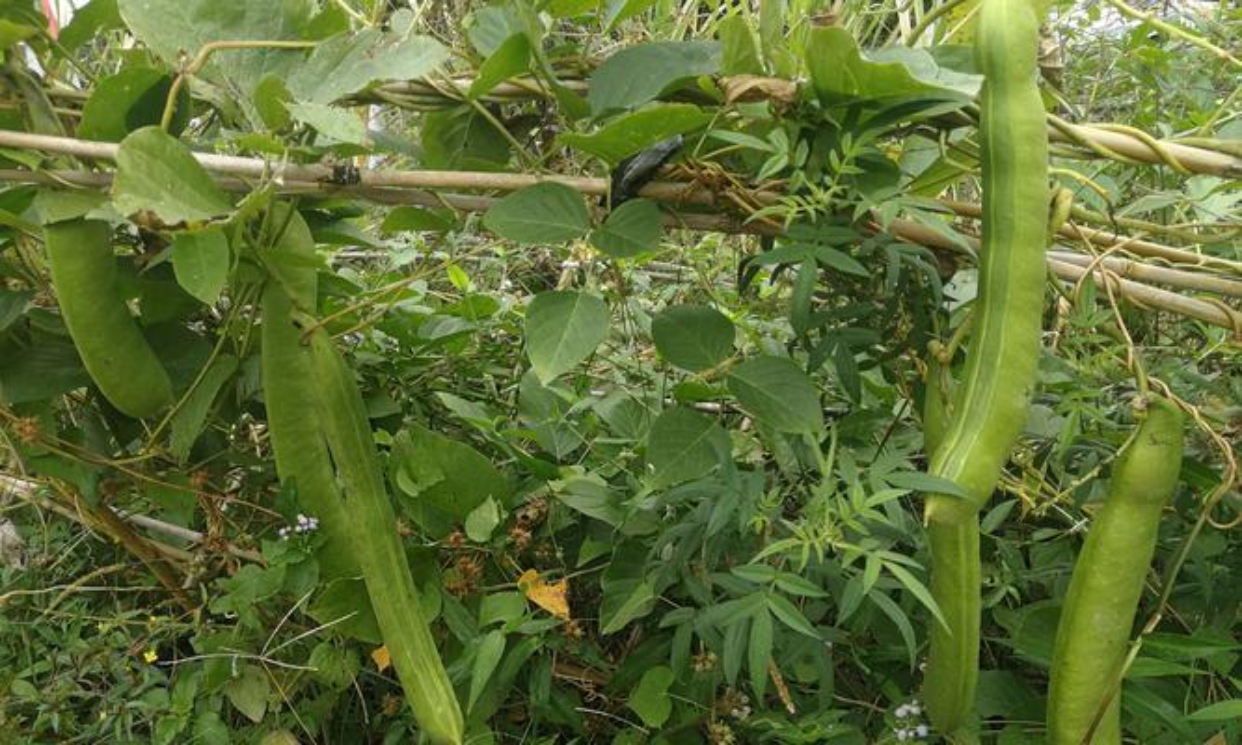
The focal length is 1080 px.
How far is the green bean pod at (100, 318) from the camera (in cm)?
99.1
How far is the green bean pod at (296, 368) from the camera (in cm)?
103.8
